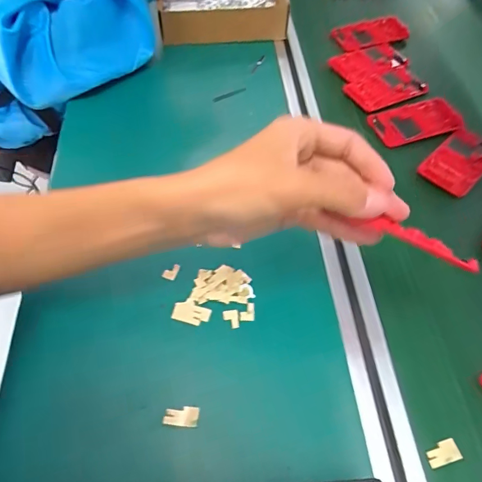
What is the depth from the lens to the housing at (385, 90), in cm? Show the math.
Opposite edges: (342, 91), (428, 86)
Actual size parallel to the image plane ~ 12.4 cm
Size in pixels = sqrt((428 - 342)**2 + (91 - 86)**2) = 86 px
Focal length ~ 400 px
Distance = focal length * actual size / size in pixels = 400 * 12.4 / 86 = 57.7 cm
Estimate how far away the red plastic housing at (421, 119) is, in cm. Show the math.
Opposite edges: (374, 132), (457, 110)
Actual size parallel to the image plane ~ 11.6 cm
Size in pixels = sqrt((457 - 374)**2 + (132 - 110)**2) = 86 px
Distance = focal length * actual size / size in pixels = 400 * 11.6 / 86 = 54.0 cm
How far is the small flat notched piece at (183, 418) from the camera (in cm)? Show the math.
Opposite edges: (163, 416), (199, 417)
Actual size parallel to the image plane ~ 2.9 cm
Size in pixels = sqrt((199 - 163)**2 + (417 - 416)**2) = 36 px
Distance = focal length * actual size / size in pixels = 400 * 2.9 / 36 = 32.2 cm
